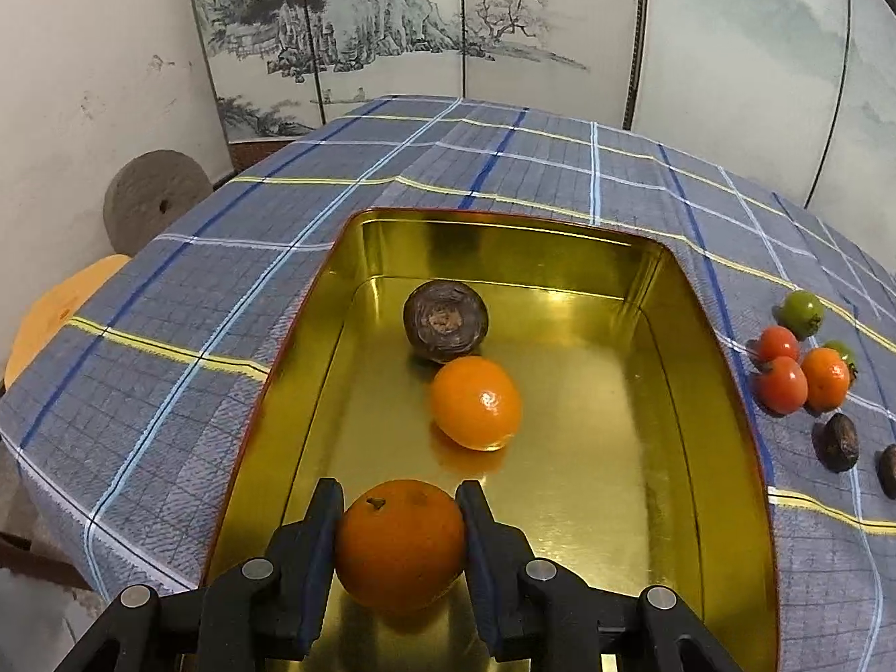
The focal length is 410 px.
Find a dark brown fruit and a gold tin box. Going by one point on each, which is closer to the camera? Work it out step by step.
Dark brown fruit: pixel (446, 329), depth: about 18.5 cm
Gold tin box: pixel (724, 440), depth: about 12.4 cm
Comparison: 12.4 < 18.5
Closer: gold tin box
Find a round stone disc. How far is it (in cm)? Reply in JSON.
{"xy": [157, 198], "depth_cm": 118.5}
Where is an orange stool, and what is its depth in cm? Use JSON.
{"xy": [60, 312], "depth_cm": 52.9}
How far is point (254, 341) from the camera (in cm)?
21.6
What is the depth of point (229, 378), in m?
0.201
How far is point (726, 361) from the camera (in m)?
0.128
